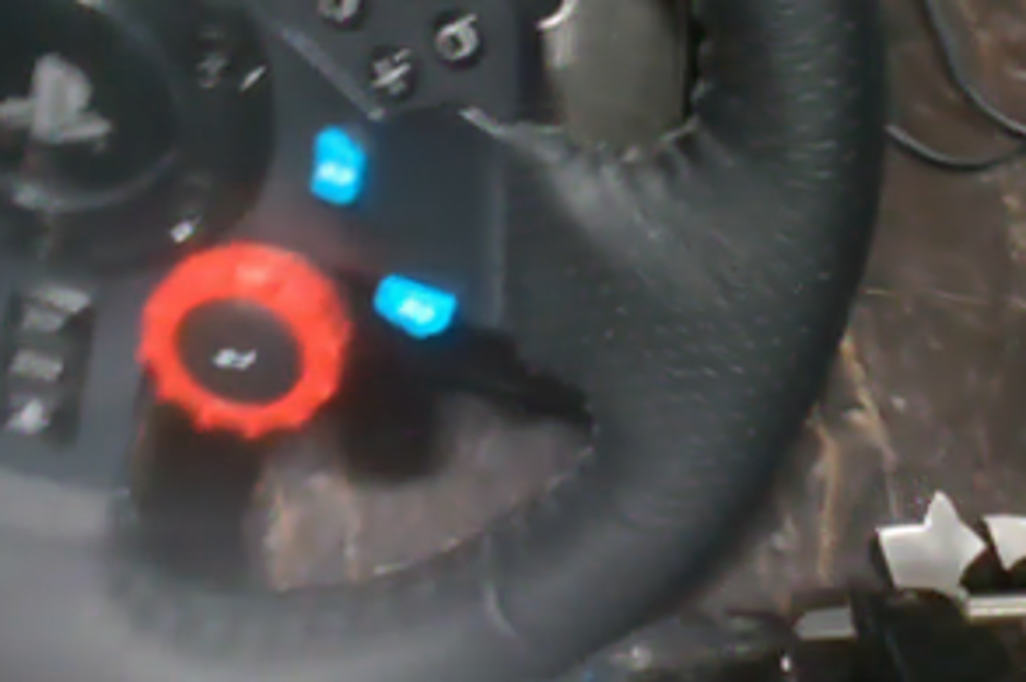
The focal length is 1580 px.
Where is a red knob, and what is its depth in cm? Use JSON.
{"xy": [246, 327], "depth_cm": 27.8}
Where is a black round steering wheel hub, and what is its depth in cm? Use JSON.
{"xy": [61, 54], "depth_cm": 26.3}
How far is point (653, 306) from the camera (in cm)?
26.7
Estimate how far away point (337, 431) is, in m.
0.42
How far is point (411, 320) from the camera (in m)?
0.28
